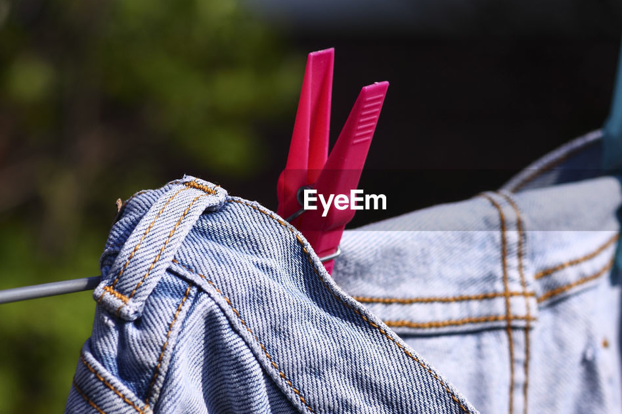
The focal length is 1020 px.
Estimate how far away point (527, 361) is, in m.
0.311
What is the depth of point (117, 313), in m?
0.229
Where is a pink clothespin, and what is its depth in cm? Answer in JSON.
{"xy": [318, 158], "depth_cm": 26.7}
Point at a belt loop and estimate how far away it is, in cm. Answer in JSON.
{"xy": [154, 245], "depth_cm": 23.3}
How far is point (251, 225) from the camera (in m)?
0.247
